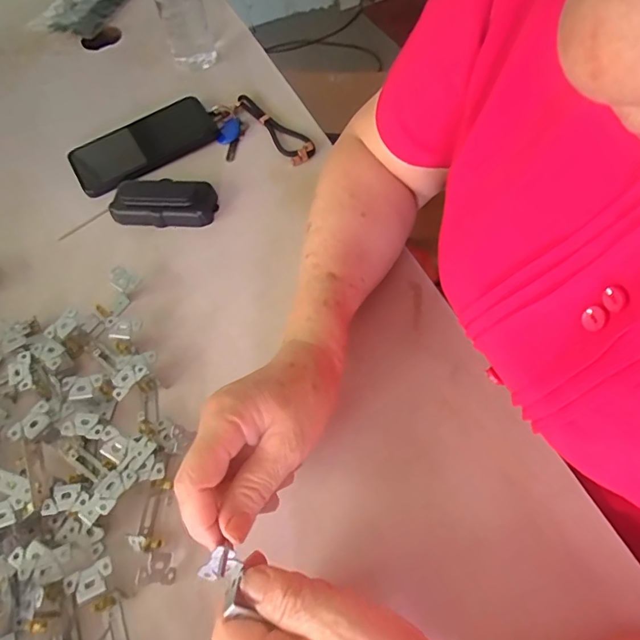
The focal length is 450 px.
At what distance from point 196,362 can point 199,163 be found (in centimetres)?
24.5

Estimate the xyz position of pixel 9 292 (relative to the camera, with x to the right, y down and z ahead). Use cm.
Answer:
(-30.8, -2.7, 44.6)

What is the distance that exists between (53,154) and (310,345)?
17.00 inches

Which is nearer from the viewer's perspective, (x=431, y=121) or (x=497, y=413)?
(x=431, y=121)

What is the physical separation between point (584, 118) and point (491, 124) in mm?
47

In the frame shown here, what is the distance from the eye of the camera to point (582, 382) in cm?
22.2

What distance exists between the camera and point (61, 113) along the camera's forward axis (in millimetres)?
563

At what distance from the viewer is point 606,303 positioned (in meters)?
0.219

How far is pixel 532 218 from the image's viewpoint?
0.804 feet

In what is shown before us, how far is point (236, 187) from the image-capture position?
1.616 feet

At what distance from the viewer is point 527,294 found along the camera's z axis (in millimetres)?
247

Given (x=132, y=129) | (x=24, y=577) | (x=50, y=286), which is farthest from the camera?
(x=132, y=129)

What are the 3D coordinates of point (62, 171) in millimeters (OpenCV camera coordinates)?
(-305, -175, 531)

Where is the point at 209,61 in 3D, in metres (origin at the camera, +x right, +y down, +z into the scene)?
(-0.150, -0.353, 0.613)

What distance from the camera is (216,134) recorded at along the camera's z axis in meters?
0.533

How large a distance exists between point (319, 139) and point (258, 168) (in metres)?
0.076

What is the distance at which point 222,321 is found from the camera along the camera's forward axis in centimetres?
41.2

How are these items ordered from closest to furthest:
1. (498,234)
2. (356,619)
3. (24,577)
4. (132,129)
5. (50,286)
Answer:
(356,619) → (498,234) → (24,577) → (50,286) → (132,129)

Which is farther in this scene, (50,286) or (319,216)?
(50,286)

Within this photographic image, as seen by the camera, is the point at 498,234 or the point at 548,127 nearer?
the point at 548,127

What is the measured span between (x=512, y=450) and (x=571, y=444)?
0.360ft

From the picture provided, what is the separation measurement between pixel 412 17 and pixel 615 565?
237.7 cm

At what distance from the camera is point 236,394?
0.886ft
